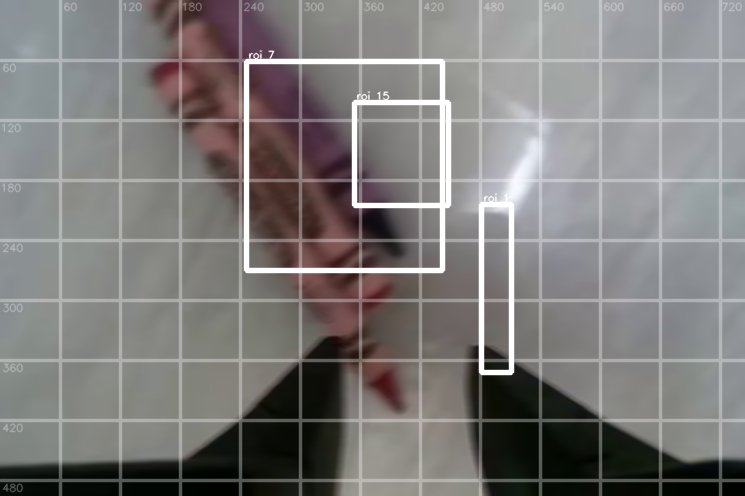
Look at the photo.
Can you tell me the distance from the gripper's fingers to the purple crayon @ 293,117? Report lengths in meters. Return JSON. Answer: {"result_m": 0.058}
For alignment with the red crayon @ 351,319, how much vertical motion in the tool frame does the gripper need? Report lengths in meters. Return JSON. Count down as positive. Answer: {"down_m": -0.008}
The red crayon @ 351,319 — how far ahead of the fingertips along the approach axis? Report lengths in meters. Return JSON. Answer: {"result_m": 0.007}
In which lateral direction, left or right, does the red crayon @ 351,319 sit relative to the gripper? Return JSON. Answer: {"result": "left"}
